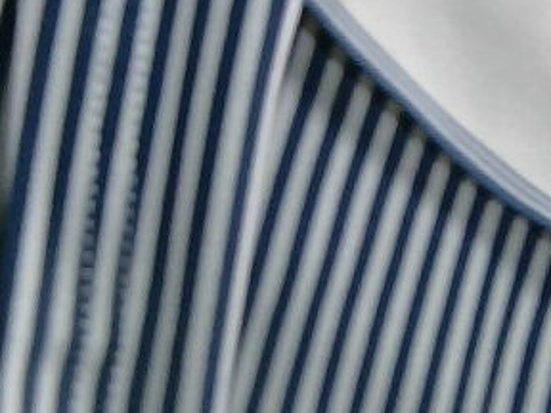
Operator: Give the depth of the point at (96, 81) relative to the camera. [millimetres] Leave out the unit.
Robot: 144
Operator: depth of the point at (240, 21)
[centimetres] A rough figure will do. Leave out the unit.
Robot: 15
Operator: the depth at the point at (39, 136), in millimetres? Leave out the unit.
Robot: 142
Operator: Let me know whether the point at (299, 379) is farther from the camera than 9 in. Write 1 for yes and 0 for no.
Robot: 0
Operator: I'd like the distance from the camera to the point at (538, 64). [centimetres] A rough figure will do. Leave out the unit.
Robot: 16
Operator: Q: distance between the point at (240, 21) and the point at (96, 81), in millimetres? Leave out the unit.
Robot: 26
